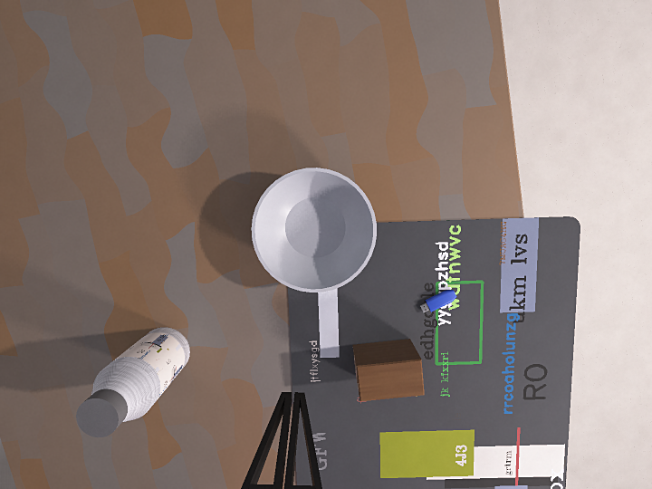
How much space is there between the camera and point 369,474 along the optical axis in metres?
0.410

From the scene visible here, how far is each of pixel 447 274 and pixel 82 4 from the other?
41.7cm

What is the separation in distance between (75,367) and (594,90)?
124.2cm

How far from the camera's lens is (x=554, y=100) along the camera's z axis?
3.323ft

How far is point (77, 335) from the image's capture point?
1.286ft

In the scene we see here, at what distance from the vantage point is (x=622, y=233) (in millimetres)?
1059

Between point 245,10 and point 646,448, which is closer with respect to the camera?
point 245,10

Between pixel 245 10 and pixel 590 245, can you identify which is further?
pixel 590 245

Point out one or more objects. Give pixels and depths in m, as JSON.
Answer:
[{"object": "block", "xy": [388, 369], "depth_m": 0.342}, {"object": "bottle", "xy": [133, 381], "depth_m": 0.301}, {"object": "plug", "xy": [438, 301], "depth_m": 0.378}, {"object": "bowl", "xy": [313, 230], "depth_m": 0.372}]

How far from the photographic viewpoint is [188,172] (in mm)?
370

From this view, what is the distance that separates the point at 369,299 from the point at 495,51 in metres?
0.256

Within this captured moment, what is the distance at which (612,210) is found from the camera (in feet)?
3.447

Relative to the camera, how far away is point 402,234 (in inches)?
14.79

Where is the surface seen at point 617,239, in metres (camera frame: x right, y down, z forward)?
(0.790, -0.014, 1.061)

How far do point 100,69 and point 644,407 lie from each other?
1.501 meters

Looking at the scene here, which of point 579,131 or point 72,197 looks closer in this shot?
point 72,197

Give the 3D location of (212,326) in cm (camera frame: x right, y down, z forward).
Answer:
(-11.3, 8.2, 39.0)

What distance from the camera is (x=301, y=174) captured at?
13.24 inches
